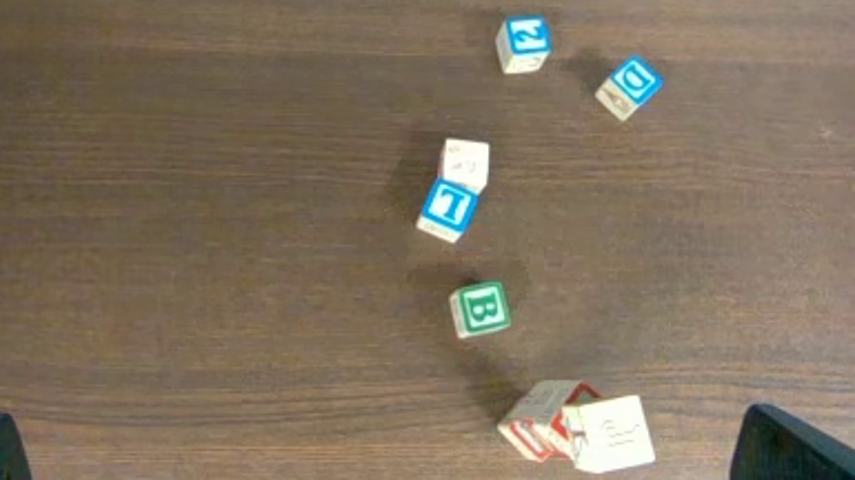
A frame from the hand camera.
what's the forward distance to the green-lettered block from the fingertips along the gripper's pointing direction
I need it in cm. Answer in JSON.
Answer: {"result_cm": 32.3}
Check whether the green-lettered block lies right of the TCP. Answer in JSON.
Answer: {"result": true}
